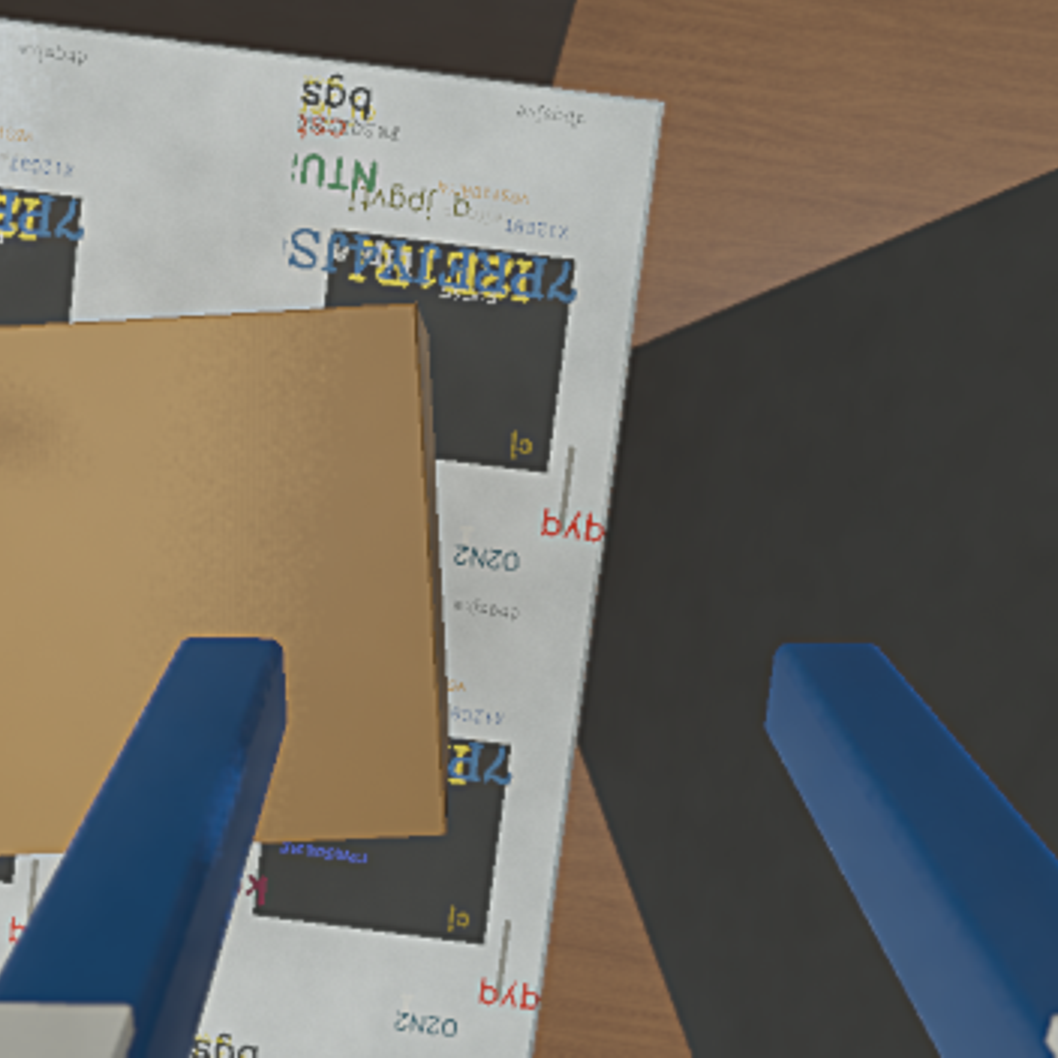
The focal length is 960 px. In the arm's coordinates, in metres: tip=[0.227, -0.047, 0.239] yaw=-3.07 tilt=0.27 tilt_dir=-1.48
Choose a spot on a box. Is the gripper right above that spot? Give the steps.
Box: pixel (46, 575)
Going straight down, the gripper lands at: (484, 521)
Gap right in the image ≈ -0.110 m
Gap up in the image ≈ -0.005 m
Image right, in the arm's axes = (cos(yaw), sin(yaw)) = (cos(-3.07), sin(-3.07)) = (-0.997, -0.072)
Image up, in the arm's axes = (-sin(yaw), cos(yaw)) = (0.072, -0.997)
Move = gap right × image right + gap up × image up = -0.110 × (-0.997, -0.072) + (-0.005) × (0.072, -0.997) = (0.109, 0.013) m
New position = tip + move = (0.227, -0.047) + (0.109, 0.013) = (0.336, -0.034) m
Distance to move = √(0.109² + 0.013²) = 0.110 m
Lined up (within 0.02 m)? 0.110 ≥ 0.02, so no
